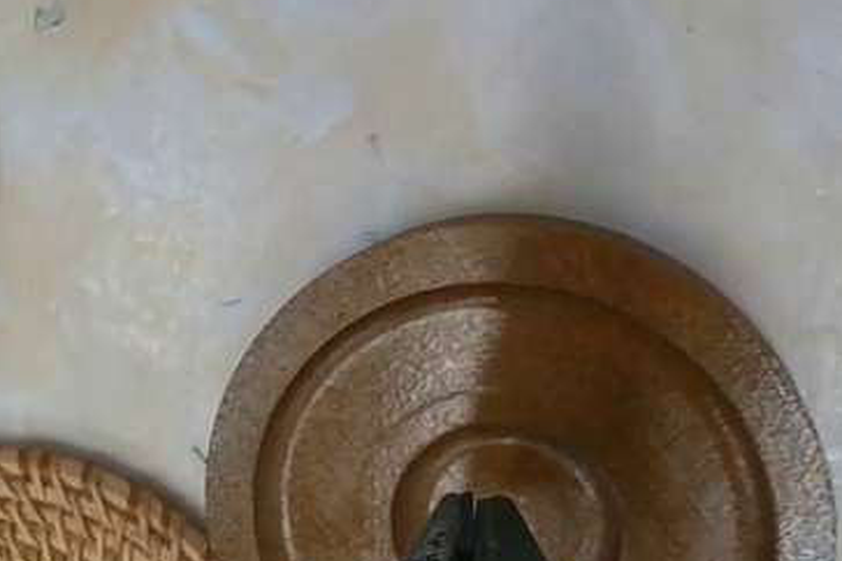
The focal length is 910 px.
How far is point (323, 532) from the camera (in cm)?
16.5
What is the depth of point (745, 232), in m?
0.15
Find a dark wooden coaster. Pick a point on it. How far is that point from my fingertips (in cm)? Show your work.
Where the fingertips would meet: at (477, 502), depth ≈ 14.9 cm
Dark wooden coaster: at (525, 395), depth ≈ 15.1 cm
Forward = object depth - fingertip depth = 15.1 - 14.9 = 0.2 cm
Right of the fingertips ≈ 0.8 cm
Down from the fingertips ≈ -1.7 cm
Distance = √(forward² + right² + down²) = √(0.2² + 0.8² + (-1.7)²) = 1.9 cm
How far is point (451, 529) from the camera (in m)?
0.12
